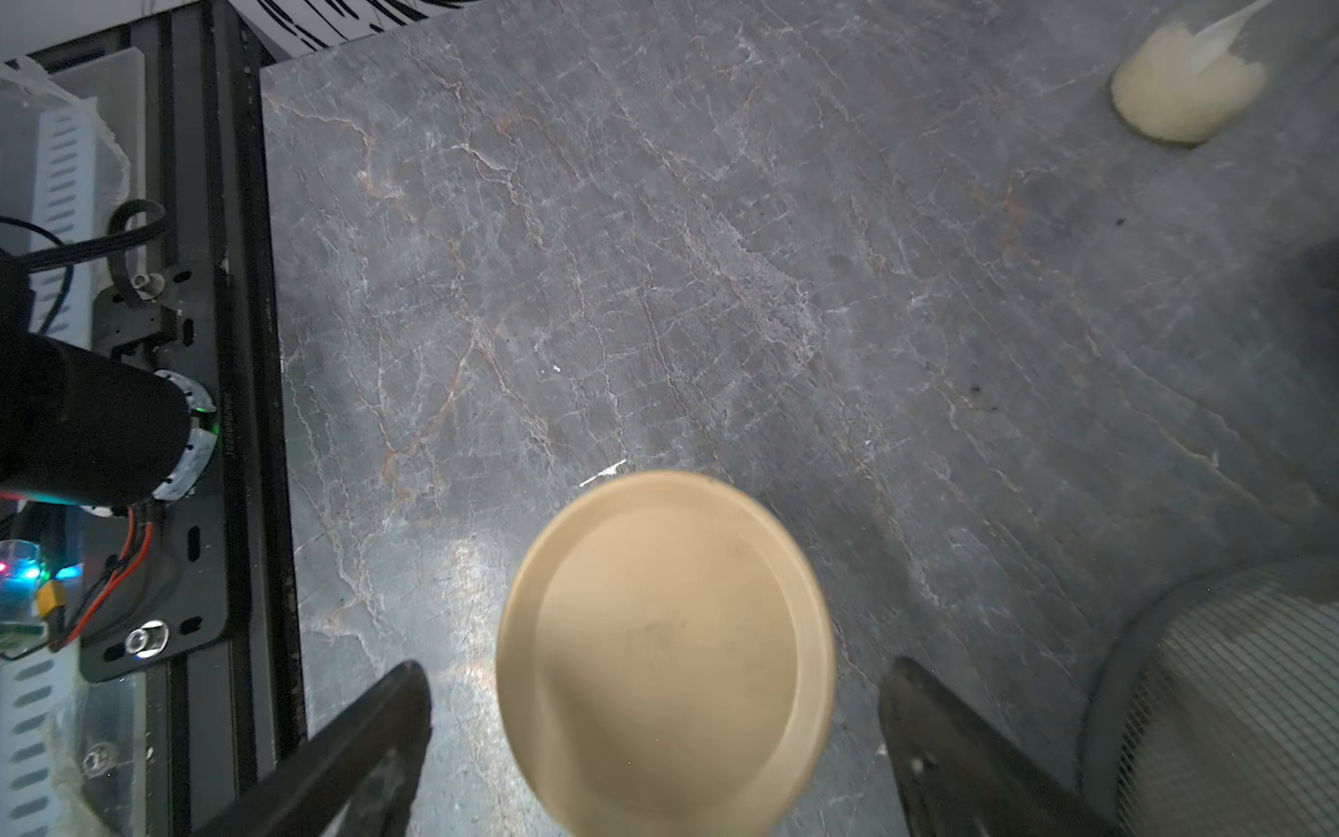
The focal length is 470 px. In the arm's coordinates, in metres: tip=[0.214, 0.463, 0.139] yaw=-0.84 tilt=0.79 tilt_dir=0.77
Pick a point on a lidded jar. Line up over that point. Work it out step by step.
Lidded jar: pixel (664, 651)
Spot straight below the gripper: (661, 671)
Offset right in the picture ≈ 0.000 m
Offset up in the picture ≈ 0.004 m
Picture right, in the arm's axes = (cos(yaw), sin(yaw)) = (cos(-0.84), sin(-0.84)) = (0.667, -0.745)
Picture up, in the arm's axes = (-sin(yaw), cos(yaw)) = (0.745, 0.667)
Move = offset right × picture right + offset up × picture up = 0.000 × (0.667, -0.745) + 0.004 × (0.745, 0.667) = (0.003, 0.003) m
Goal = tip + move = (0.214, 0.463) + (0.003, 0.003) = (0.217, 0.466) m
Length of the move = √(0.003² + 0.003²) = 0.004 m
Lined up to begin with (within 0.02 m)? 0.004 < 0.02, so yes
